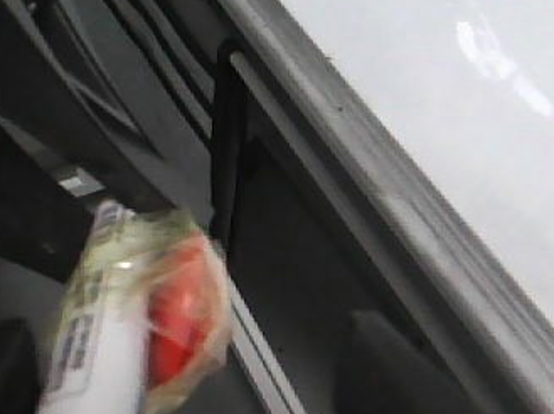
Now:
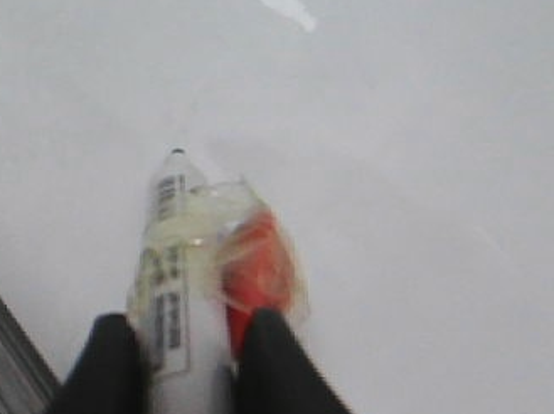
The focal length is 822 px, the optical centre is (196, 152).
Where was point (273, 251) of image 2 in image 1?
moved
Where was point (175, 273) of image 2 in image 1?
moved
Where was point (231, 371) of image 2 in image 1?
on the gripper
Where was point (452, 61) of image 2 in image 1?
out of view
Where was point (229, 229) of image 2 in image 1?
moved
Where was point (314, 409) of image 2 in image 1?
on the gripper
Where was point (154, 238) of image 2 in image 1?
moved
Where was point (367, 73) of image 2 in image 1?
out of view
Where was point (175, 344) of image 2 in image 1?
moved
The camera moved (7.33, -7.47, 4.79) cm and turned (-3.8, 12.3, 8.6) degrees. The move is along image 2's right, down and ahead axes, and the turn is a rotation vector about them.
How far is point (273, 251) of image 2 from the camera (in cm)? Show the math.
Same point in image 1: it moved, so can't triangulate
Depth by eye ≈ 13.7 cm
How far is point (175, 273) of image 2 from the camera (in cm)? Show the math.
Same point in image 1: it moved, so can't triangulate
Depth by eye ≈ 11.9 cm
